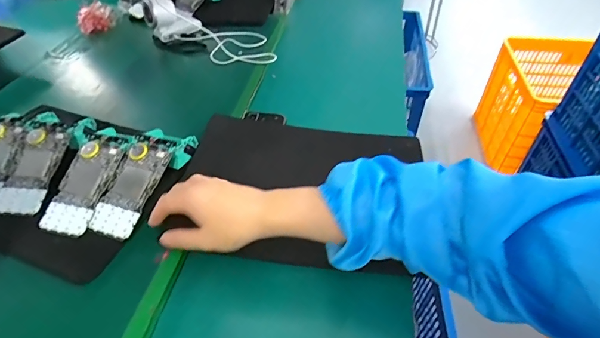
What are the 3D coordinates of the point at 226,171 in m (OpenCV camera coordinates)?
(-0.113, 0.004, 0.548)

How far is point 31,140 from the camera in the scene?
51.9 cm

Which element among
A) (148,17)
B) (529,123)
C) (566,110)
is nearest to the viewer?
(148,17)

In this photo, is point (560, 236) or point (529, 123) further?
point (529, 123)

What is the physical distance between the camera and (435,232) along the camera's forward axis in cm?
32.8

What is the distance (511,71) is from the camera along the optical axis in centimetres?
147.7

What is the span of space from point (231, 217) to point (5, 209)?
0.339 m

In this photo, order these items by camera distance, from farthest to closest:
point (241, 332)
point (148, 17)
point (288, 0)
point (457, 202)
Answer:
1. point (288, 0)
2. point (148, 17)
3. point (241, 332)
4. point (457, 202)

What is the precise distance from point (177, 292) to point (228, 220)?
0.428 ft

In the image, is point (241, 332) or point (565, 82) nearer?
point (241, 332)

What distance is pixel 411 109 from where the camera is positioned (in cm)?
136.0

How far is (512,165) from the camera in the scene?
4.662ft

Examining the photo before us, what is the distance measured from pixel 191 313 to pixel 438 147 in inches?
68.38

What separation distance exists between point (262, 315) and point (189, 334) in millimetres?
84

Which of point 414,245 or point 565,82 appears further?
point 565,82

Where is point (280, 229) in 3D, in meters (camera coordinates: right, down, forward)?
(-0.020, 0.062, 0.365)

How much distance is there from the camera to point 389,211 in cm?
33.0

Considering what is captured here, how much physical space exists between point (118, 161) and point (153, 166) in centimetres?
5.2

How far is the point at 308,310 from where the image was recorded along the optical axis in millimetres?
432

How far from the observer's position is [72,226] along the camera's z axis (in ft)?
1.481

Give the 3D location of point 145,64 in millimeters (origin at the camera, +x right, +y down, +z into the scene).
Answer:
(-448, -304, 1036)

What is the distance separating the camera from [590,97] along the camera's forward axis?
3.326 ft

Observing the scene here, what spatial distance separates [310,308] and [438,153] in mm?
1667
